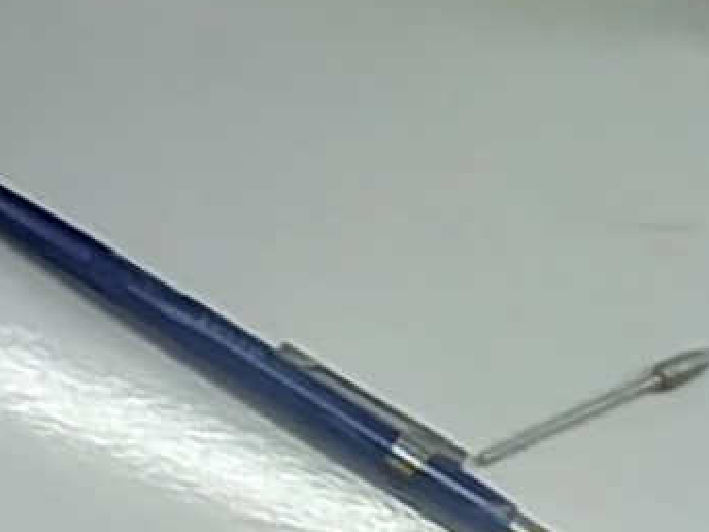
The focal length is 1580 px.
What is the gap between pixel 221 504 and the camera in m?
0.265

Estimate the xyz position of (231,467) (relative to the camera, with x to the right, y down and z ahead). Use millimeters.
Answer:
(-21, 34, 266)

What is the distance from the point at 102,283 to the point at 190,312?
18mm

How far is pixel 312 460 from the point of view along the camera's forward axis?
0.872 feet

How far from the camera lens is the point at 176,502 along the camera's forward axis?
26.5 centimetres

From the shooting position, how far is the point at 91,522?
26.3 centimetres

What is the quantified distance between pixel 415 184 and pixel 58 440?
0.266 feet

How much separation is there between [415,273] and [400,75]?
0.038 metres

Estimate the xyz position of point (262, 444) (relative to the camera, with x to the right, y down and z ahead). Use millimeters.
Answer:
(-15, 30, 267)

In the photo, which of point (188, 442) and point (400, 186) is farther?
point (400, 186)

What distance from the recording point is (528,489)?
26.4 centimetres

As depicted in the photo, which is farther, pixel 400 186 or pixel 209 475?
pixel 400 186

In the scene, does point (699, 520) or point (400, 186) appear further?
point (400, 186)

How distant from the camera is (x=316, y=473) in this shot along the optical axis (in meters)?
0.265

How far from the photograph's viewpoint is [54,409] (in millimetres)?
269

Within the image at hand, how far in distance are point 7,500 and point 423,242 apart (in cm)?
8.8

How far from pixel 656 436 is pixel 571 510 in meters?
0.020

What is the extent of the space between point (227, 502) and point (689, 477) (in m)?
0.079

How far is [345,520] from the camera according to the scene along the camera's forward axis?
0.264 metres

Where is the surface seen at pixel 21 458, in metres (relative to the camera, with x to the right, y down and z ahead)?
(-0.056, 0.032, 0.266)

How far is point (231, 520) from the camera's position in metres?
0.265
